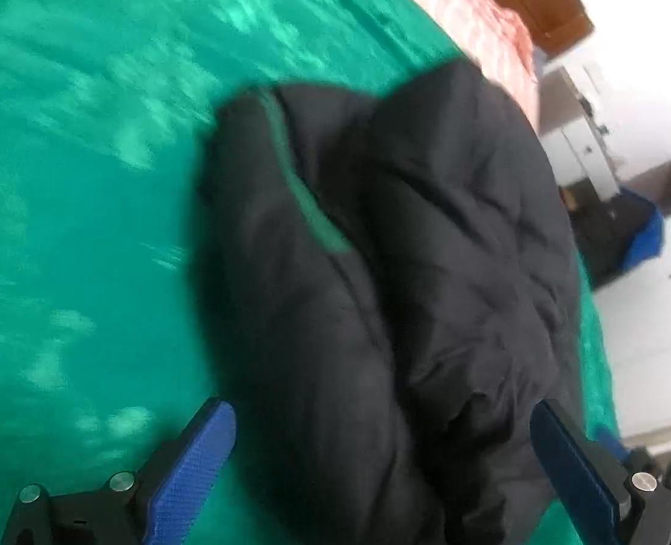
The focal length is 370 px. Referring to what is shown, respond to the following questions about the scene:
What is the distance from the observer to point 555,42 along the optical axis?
1.43m

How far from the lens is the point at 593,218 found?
5.612 feet

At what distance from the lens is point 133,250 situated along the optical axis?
15.8 cm

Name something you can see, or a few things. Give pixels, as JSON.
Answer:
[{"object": "green plush blanket", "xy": [51, 200]}]

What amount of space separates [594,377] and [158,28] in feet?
2.90

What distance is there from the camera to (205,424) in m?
0.10

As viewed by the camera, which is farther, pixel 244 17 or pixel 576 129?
pixel 576 129

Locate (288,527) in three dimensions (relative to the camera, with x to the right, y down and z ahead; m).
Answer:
(-0.027, 0.124, 0.154)

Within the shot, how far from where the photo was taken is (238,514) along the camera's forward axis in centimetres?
14.2

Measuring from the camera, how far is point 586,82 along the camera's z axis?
165.9 centimetres

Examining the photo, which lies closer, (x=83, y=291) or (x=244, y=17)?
(x=83, y=291)

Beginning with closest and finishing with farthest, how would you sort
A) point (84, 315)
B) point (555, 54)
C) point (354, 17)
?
point (84, 315), point (354, 17), point (555, 54)

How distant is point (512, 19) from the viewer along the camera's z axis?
4.243ft

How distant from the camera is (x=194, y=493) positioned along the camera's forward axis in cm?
8.2

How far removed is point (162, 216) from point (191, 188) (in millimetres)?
27

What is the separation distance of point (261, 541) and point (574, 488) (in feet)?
0.47

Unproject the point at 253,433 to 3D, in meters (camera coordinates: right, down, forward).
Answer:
(-0.041, 0.076, 0.167)

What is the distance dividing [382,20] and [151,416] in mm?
615
